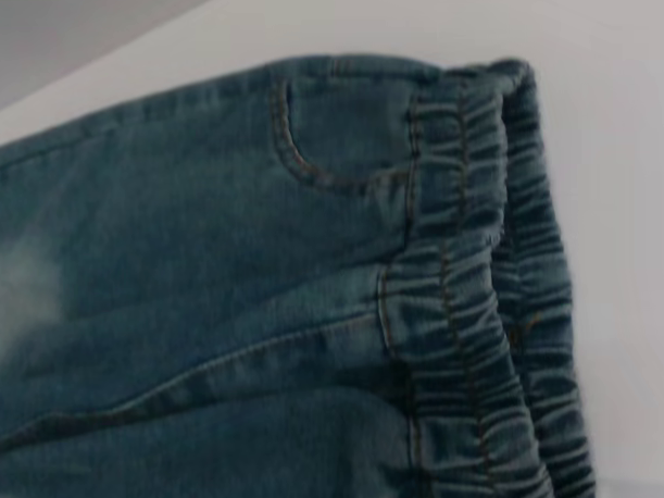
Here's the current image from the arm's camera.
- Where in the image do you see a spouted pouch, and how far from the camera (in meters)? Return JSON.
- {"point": null, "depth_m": null}
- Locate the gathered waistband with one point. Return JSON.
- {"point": [476, 318]}
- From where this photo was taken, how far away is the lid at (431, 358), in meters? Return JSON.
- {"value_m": null}
